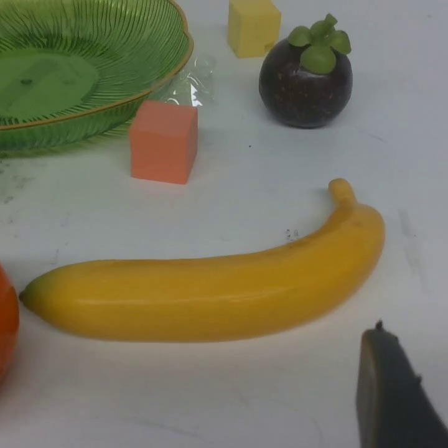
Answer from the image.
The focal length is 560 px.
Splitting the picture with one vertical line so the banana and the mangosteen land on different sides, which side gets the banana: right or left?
left
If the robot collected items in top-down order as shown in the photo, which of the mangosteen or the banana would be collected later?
the banana
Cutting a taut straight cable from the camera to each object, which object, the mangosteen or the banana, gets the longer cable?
the mangosteen
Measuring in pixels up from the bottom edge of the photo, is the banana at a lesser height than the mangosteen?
yes
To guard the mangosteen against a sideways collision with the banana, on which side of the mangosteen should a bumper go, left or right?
left
